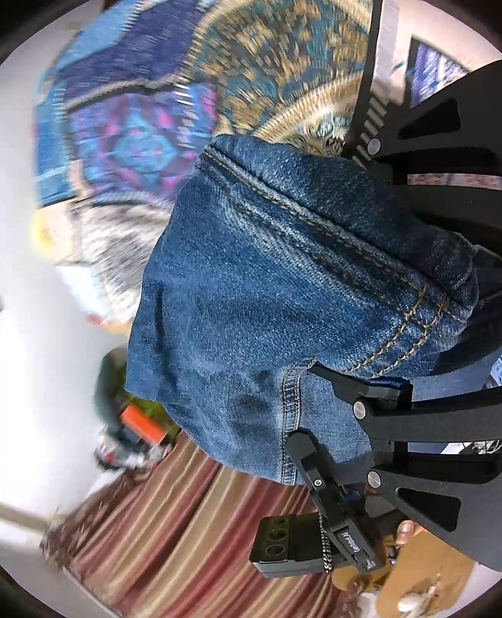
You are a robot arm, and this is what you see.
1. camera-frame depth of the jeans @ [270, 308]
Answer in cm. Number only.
7.8
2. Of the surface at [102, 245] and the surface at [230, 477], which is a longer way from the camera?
surface at [230, 477]
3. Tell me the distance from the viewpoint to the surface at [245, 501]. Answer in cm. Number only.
123.8
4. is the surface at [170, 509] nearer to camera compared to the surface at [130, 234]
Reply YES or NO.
NO
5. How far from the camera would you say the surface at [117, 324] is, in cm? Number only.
39.7
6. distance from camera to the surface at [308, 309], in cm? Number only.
7.0
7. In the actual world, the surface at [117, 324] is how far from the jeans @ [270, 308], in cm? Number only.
41.5
